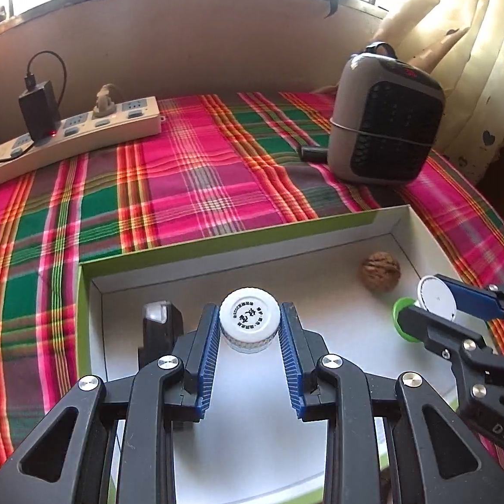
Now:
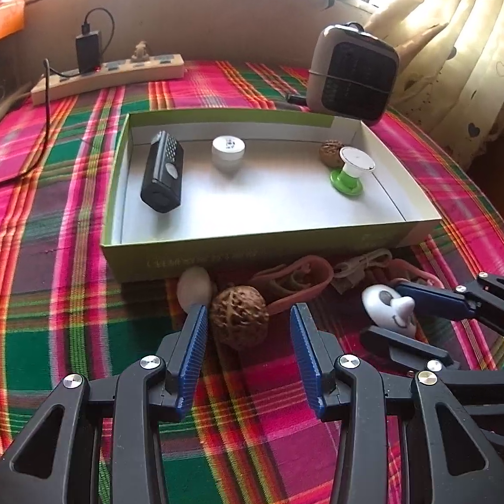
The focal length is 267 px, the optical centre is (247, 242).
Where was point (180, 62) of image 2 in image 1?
[154, 111]
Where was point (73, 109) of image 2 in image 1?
[27, 202]
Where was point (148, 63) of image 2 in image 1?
[114, 117]
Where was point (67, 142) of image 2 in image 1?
[22, 276]
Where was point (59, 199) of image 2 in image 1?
[32, 387]
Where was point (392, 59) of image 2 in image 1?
[439, 99]
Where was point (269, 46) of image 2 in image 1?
[264, 68]
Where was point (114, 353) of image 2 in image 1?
out of view
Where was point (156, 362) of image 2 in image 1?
on the gripper
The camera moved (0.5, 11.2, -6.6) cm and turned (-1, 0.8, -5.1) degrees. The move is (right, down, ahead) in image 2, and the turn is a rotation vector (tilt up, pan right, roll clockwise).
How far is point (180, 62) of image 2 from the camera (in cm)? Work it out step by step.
Match in image 1: (154, 111)
Lens distortion: too large to triangulate
Estimated depth ≈ 33.4 cm
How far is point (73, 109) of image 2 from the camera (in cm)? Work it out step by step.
Match in image 1: (27, 202)
Lens distortion: too large to triangulate
Estimated depth ≈ 26.8 cm
